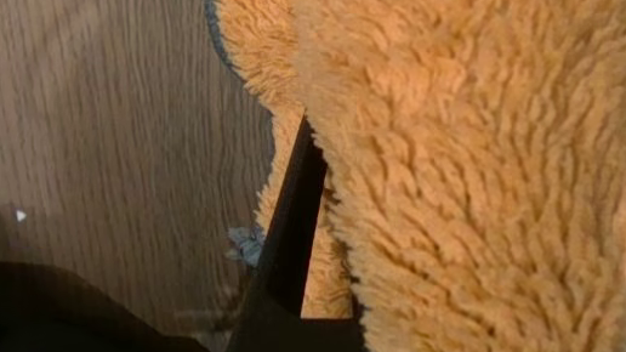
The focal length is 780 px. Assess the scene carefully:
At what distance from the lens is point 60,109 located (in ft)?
1.69

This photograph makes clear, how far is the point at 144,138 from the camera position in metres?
0.52

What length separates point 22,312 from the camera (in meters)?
0.60

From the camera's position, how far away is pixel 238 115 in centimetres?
50.1

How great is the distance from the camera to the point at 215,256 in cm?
55.7

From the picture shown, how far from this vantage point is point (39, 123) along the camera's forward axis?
52.1cm

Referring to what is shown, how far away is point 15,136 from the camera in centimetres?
52.8

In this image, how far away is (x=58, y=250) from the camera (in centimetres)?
57.0

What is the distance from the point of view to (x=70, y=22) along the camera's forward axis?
18.97 inches

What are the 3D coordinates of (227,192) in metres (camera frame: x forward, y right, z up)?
(0.531, -0.056, -0.010)
